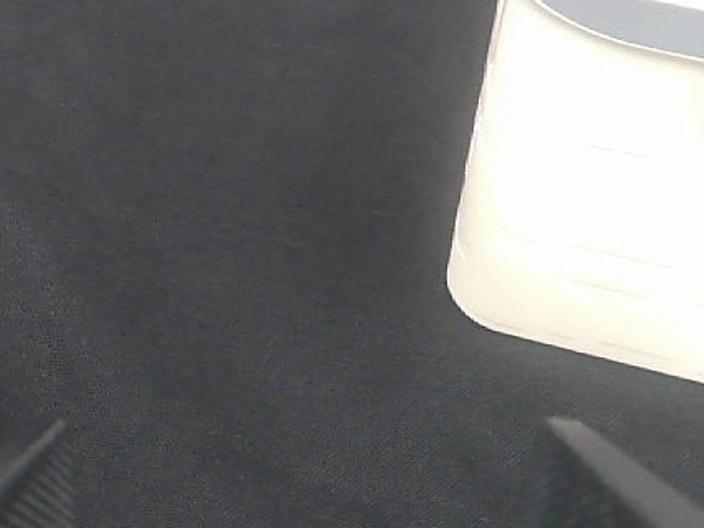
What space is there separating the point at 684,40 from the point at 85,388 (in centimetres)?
27.7

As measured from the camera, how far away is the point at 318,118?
508mm

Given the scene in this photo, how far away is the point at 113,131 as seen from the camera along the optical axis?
475 millimetres

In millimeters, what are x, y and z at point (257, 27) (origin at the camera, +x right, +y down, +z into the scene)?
(-64, -160, 557)

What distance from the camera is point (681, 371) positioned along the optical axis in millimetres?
412

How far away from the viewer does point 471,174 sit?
1.241 feet

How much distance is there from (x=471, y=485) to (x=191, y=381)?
0.13 metres

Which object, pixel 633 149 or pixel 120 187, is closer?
pixel 633 149

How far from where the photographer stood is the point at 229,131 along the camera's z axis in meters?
0.49

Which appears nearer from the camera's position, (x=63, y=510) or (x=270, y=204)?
(x=63, y=510)

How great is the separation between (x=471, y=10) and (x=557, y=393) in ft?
1.02

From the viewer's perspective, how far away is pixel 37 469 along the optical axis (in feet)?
0.33

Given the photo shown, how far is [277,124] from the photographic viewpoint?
499 millimetres

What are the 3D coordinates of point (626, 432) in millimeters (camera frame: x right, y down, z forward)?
(127, 78, 395)

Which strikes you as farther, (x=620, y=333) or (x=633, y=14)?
(x=620, y=333)

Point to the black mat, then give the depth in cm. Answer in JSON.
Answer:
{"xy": [186, 144], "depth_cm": 47.7}

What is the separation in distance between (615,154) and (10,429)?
0.892ft

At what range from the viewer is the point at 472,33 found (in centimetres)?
58.2
